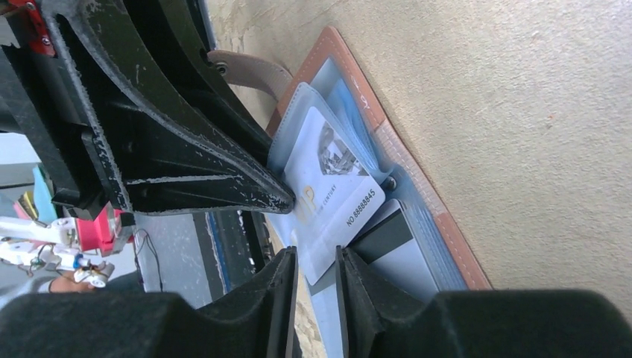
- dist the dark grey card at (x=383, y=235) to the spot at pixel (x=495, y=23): 3.3 inches.
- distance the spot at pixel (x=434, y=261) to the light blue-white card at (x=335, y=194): 2.0 inches.
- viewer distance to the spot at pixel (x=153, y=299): 1.3 inches.
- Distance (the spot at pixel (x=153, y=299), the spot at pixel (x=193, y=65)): 5.2 inches.
